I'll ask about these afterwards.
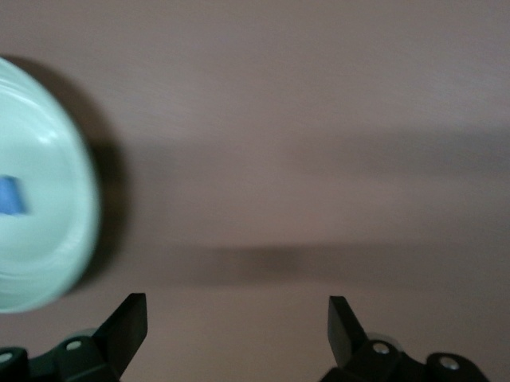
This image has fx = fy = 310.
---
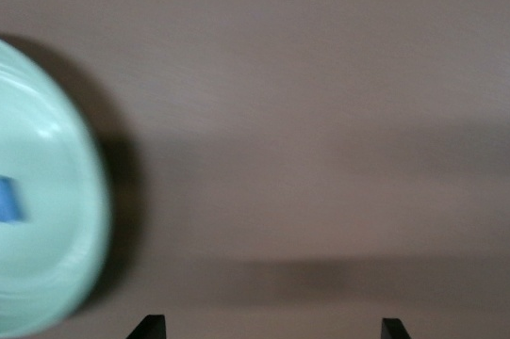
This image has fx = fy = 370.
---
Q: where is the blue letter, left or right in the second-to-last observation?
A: left
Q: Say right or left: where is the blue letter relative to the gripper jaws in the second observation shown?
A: left
